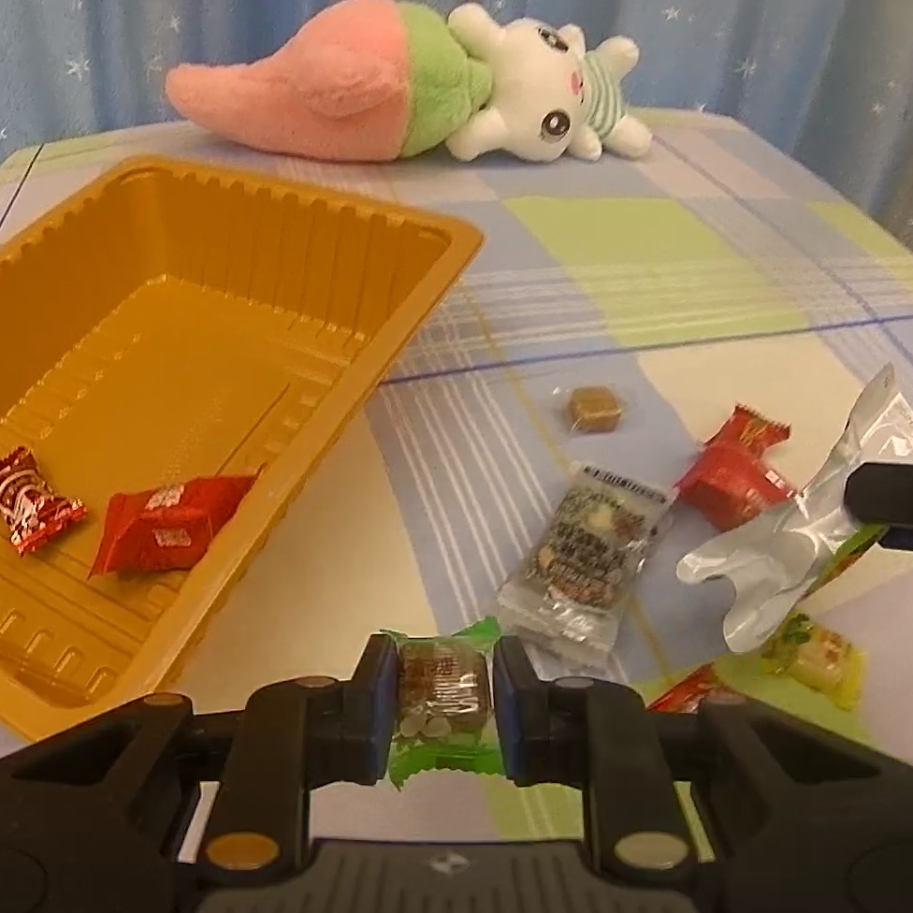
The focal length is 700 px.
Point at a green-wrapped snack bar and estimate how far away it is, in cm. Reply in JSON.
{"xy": [442, 714], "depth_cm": 13.4}
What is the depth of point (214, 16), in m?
0.558
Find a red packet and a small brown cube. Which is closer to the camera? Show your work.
Red packet: at (731, 473), depth ≈ 26.6 cm
Small brown cube: at (595, 407), depth ≈ 31.6 cm
Compare the depths: 26.6 < 31.6
Answer: red packet
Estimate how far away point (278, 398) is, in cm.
31.0
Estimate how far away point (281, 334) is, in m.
0.338
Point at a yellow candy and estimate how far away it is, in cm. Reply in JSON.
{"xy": [818, 671], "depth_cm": 23.0}
